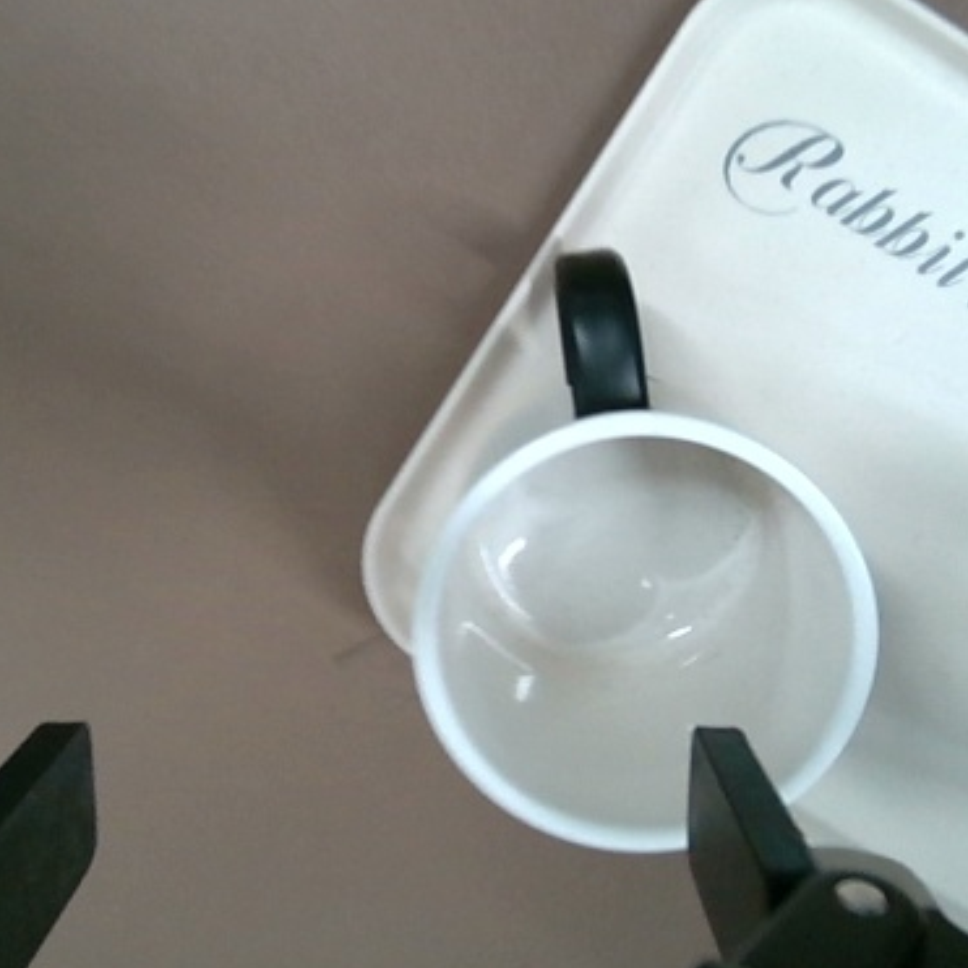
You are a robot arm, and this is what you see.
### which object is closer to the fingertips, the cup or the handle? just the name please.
the handle

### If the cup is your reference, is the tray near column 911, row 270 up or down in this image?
up

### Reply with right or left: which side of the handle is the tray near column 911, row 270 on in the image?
right

